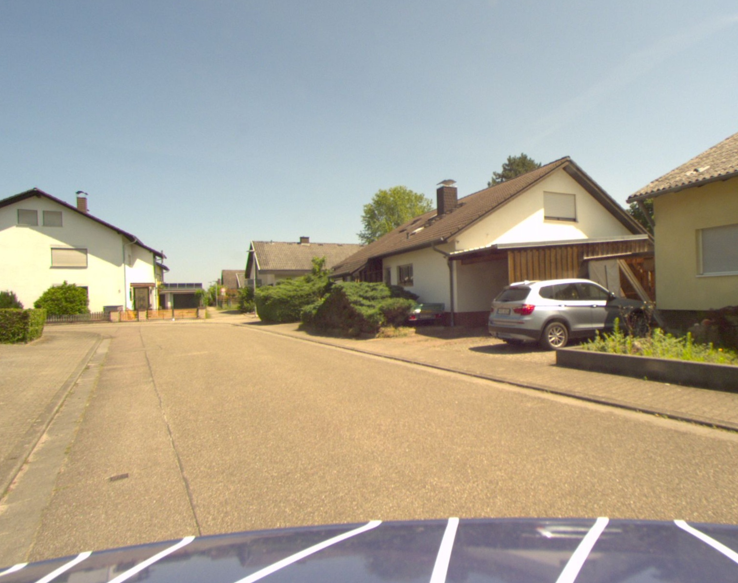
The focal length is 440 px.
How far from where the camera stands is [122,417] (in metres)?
7.29

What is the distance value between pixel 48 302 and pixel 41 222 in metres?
6.29

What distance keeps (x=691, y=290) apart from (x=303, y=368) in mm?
9806

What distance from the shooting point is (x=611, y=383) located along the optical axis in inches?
264

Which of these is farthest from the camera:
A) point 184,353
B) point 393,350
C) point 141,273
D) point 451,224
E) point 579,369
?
point 141,273

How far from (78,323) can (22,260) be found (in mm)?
6342

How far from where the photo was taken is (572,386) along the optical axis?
677 centimetres

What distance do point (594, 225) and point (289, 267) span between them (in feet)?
99.3

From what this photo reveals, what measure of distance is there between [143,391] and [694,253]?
41.5 ft

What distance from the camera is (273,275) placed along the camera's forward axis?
45289 mm

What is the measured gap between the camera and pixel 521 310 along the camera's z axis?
965 centimetres

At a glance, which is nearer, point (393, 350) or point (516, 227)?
point (393, 350)

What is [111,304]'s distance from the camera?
3748 cm

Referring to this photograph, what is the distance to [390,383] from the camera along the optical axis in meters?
8.25

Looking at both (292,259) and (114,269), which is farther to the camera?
(292,259)

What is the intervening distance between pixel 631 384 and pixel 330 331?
524 inches

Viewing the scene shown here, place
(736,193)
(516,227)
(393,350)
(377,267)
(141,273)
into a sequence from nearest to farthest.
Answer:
(736,193), (393,350), (516,227), (377,267), (141,273)

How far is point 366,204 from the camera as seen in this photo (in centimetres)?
7403

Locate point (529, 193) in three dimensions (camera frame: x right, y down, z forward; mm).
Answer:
(6647, -4010, 17164)

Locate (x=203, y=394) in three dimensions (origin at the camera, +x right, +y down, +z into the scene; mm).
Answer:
(-2726, 1787, 8352)

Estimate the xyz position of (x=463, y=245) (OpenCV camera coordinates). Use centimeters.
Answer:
(379, -177, 1679)

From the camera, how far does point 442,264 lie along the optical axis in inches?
678

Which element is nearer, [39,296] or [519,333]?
[519,333]
